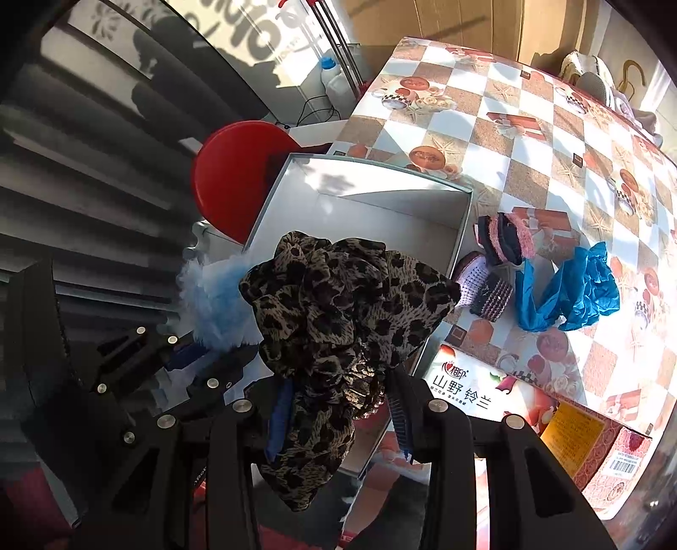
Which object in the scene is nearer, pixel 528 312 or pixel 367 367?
pixel 367 367

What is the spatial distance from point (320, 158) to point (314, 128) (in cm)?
71.2

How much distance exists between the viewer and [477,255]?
24.6 centimetres

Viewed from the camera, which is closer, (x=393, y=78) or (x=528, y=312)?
(x=528, y=312)

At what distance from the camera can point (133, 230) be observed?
77.4 centimetres

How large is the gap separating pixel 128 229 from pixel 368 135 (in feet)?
3.160

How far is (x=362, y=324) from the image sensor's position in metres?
0.096

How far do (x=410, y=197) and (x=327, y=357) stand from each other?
0.769ft

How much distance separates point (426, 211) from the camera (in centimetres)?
28.4

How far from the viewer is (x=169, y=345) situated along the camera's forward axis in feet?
0.461

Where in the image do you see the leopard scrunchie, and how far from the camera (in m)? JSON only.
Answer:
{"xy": [334, 305], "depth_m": 0.090}

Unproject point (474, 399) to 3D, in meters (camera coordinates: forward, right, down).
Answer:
(0.205, 0.124, 0.103)

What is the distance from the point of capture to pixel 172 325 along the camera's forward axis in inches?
43.26

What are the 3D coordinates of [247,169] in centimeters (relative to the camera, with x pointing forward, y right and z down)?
(58.4, -23.8, -30.5)

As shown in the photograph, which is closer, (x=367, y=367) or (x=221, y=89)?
(x=367, y=367)

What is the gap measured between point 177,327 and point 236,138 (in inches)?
39.91

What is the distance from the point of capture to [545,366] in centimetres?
23.6

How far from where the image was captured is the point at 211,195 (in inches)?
21.13
